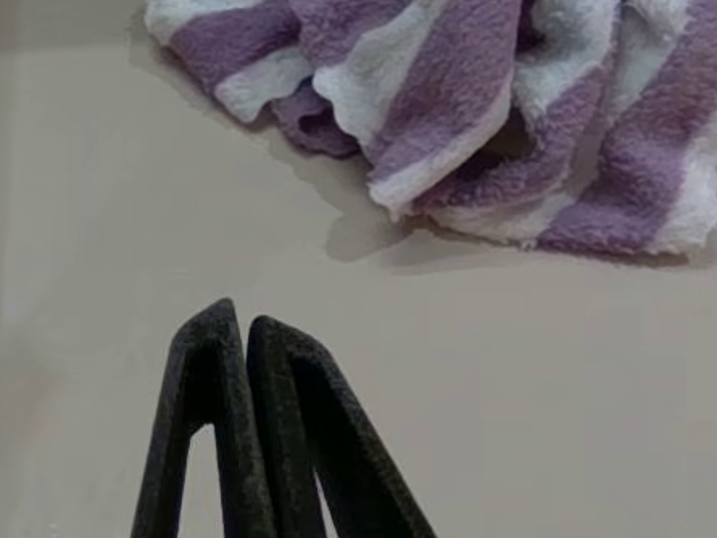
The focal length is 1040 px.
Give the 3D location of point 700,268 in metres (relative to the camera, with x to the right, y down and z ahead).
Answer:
(0.086, 0.001, 0.289)

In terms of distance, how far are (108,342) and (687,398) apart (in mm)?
142

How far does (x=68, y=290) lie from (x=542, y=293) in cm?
12.4

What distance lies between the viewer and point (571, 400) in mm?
258

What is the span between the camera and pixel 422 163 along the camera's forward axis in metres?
0.267

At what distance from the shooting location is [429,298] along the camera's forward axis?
276 mm

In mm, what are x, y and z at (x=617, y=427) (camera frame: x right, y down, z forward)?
(59, 38, 254)

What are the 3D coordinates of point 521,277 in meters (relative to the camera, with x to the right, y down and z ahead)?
(0.041, 0.003, 0.283)

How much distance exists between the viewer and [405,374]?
0.260 m

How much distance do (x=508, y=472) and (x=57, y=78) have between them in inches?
7.38

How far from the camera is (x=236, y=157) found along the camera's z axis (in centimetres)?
30.7

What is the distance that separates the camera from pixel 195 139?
0.311m

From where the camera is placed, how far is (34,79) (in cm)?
32.5

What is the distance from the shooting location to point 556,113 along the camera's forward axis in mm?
267

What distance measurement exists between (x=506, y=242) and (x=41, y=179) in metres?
0.133

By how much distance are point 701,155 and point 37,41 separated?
0.203 meters

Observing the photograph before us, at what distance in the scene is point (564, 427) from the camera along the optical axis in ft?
0.829

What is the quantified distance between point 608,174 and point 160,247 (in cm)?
11.9
